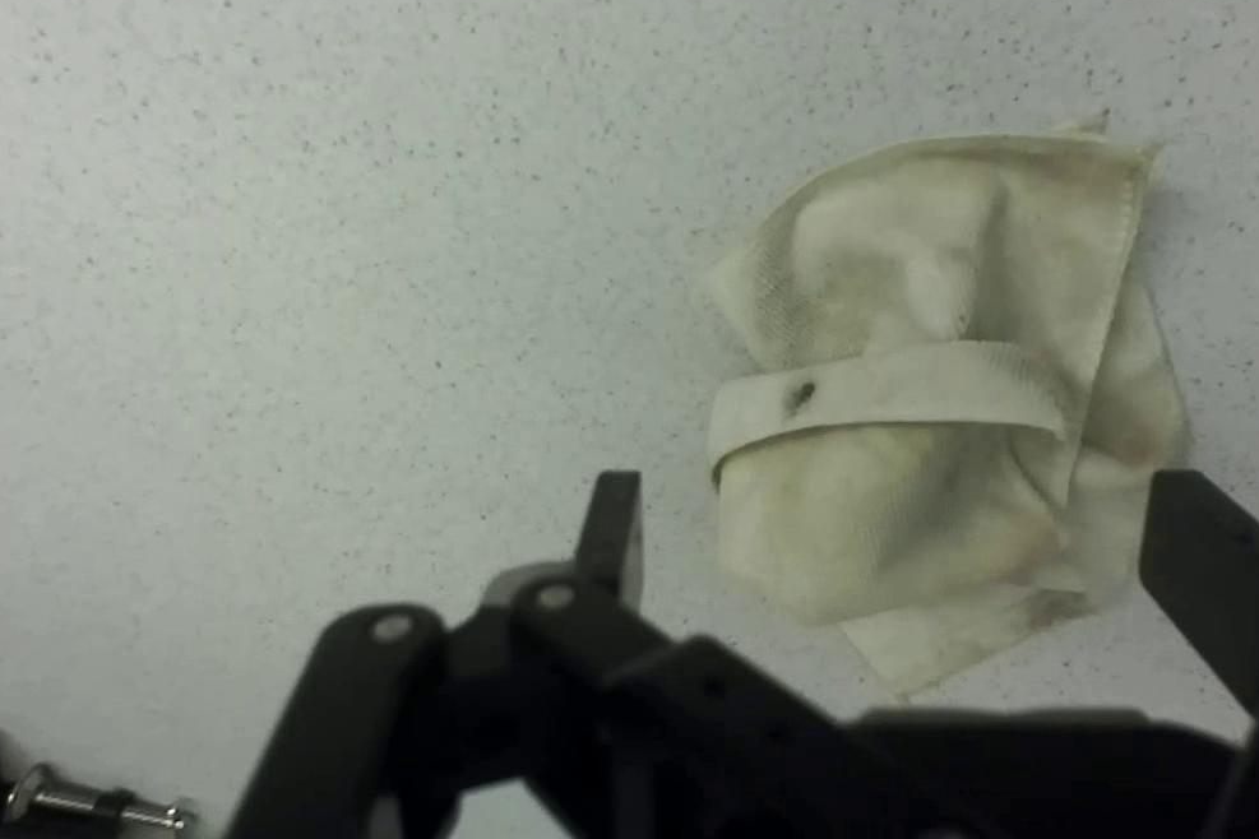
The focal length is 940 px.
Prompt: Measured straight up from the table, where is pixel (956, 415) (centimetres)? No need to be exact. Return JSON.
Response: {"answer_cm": 4}

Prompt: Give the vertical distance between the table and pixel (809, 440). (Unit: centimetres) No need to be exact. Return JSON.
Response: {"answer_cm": 3}

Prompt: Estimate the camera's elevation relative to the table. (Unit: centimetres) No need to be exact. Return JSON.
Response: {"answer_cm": 31}

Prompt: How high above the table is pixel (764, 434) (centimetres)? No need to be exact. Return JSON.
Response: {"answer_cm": 2}

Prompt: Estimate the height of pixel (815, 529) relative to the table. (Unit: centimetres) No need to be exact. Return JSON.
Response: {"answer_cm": 4}

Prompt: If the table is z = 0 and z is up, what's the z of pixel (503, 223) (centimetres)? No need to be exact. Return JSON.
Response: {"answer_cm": 0}

